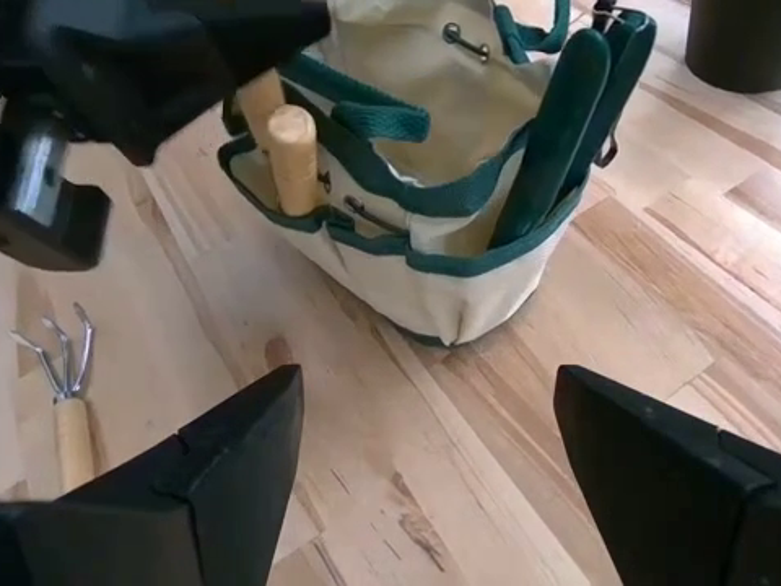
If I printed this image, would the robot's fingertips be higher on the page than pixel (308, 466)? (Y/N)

Y.

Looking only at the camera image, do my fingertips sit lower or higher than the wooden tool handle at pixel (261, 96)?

In the camera image, the fingertips appear lower than the wooden tool handle at pixel (261, 96).

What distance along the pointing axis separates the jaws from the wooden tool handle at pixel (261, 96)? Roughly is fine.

It's 11cm.

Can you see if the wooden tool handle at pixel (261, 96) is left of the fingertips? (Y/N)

Y.

